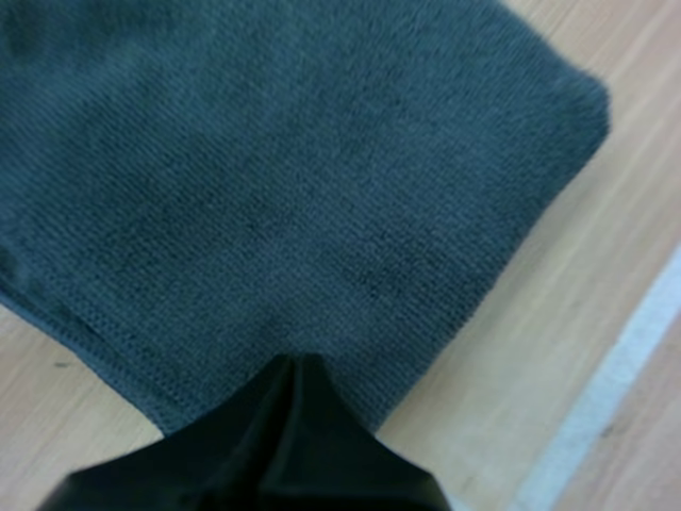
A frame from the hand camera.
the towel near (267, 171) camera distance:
0.13 metres.
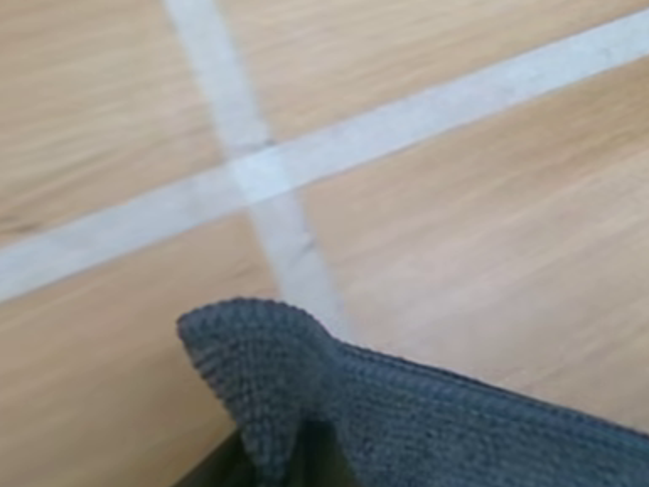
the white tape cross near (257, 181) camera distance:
0.14 metres.
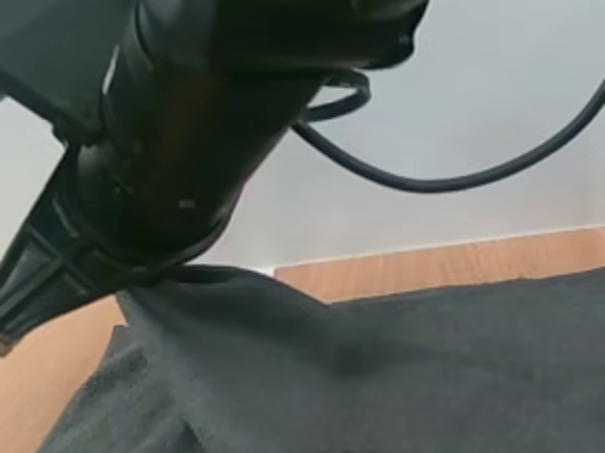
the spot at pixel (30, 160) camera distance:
0.51 metres.
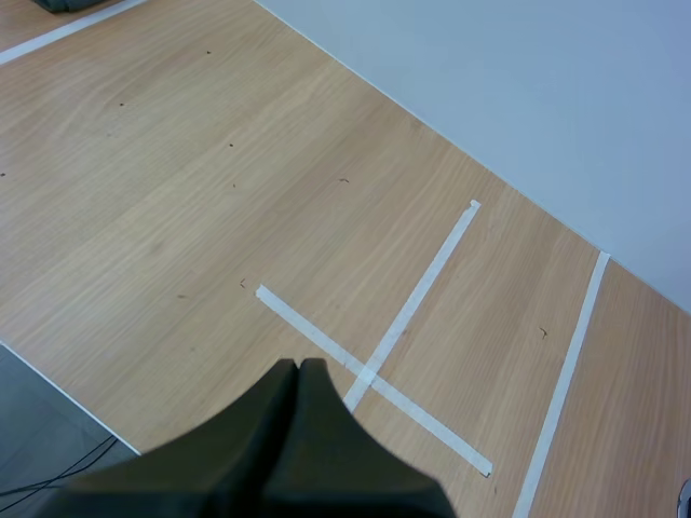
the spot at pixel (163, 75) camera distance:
0.43 metres.
